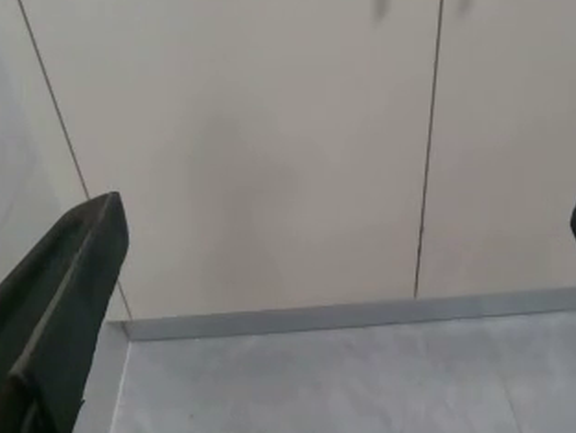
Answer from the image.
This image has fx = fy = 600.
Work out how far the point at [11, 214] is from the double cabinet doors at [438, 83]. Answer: 45.1 cm or so.
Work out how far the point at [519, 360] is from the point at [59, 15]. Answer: 74.9 cm or so.
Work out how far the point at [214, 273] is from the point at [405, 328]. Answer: 33.7 cm or so.
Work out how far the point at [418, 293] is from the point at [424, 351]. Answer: 12.0 cm or so.
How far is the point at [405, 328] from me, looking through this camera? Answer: The camera is 93.7 cm from the point at [405, 328].
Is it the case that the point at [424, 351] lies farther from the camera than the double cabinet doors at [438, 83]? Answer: Yes
